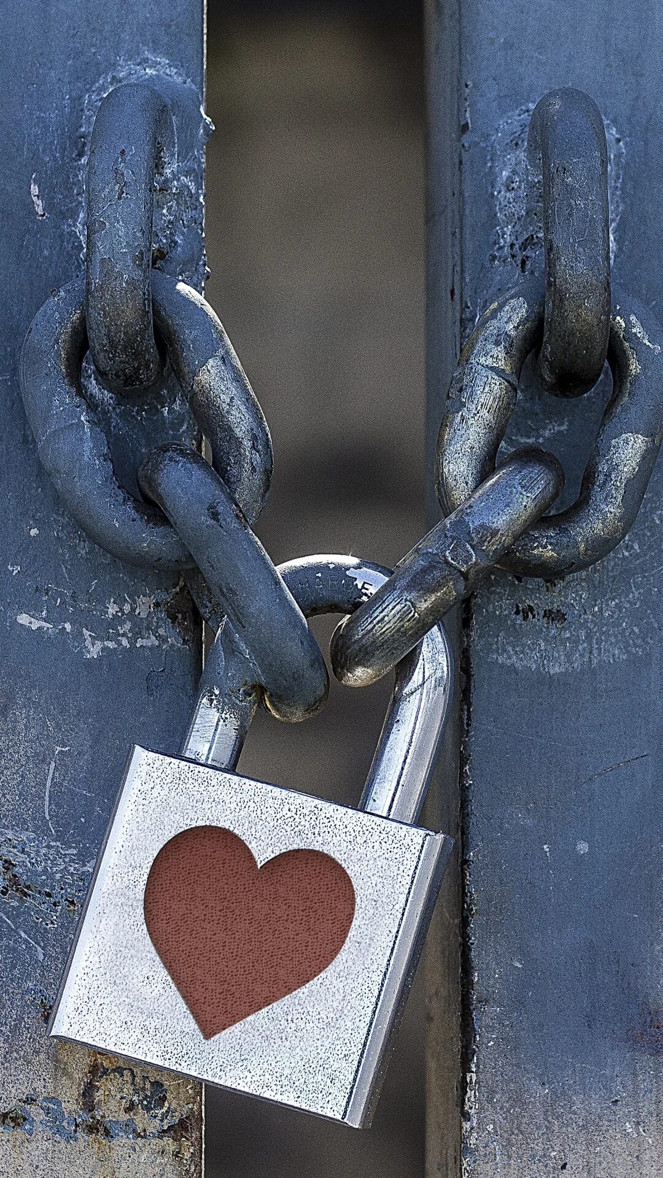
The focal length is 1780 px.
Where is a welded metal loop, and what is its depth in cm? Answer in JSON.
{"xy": [125, 232], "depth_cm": 27.4}
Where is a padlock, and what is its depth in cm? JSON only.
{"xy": [267, 896], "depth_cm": 26.6}
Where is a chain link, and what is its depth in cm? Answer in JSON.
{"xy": [572, 239], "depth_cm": 27.5}
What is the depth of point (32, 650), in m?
0.301
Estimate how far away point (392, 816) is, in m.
0.273
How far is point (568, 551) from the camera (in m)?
0.282
